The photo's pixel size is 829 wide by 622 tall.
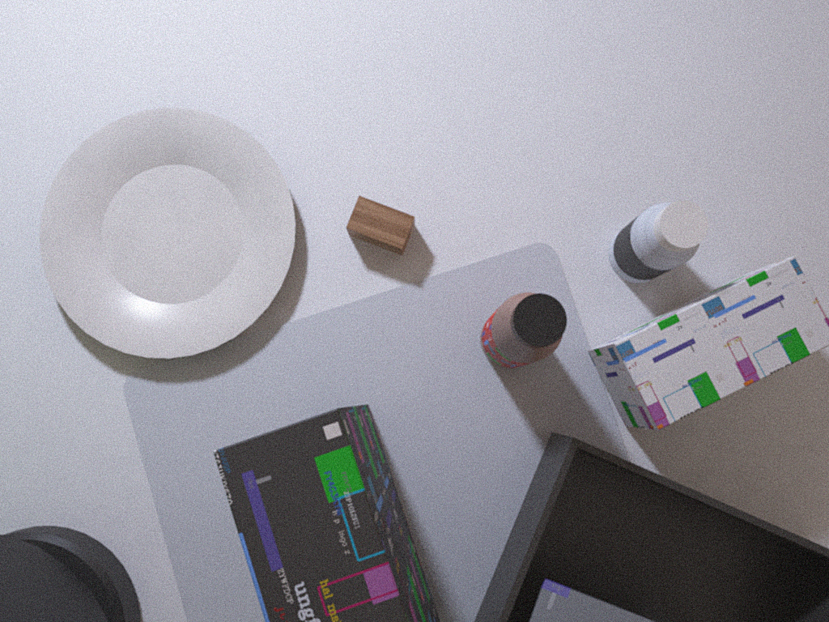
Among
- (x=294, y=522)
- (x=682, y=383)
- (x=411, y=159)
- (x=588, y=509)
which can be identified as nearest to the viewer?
(x=294, y=522)

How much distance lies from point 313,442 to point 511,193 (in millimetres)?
306

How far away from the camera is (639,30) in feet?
1.926

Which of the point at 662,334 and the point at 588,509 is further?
the point at 588,509

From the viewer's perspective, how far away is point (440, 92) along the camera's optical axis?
1.906ft

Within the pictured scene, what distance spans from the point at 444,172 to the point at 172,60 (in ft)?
0.750

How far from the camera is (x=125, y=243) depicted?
0.561 m

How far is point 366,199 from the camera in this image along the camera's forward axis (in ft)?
1.788

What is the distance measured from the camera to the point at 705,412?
0.553m

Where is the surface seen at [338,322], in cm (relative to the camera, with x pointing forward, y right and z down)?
(55.9, -5.6, 0.9)

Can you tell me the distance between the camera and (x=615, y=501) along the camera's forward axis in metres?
0.541

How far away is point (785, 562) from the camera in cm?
53.6

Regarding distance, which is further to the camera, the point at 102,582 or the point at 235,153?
the point at 235,153

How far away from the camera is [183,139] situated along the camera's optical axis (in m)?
0.564

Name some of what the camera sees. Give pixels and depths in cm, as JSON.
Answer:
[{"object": "bottle", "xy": [657, 240], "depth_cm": 47.9}, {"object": "plate", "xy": [167, 232], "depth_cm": 56.2}]

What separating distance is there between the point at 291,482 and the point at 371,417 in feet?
0.709

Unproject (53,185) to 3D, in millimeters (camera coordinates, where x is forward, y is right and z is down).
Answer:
(555, -266, -93)

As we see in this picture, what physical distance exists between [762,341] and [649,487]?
135mm
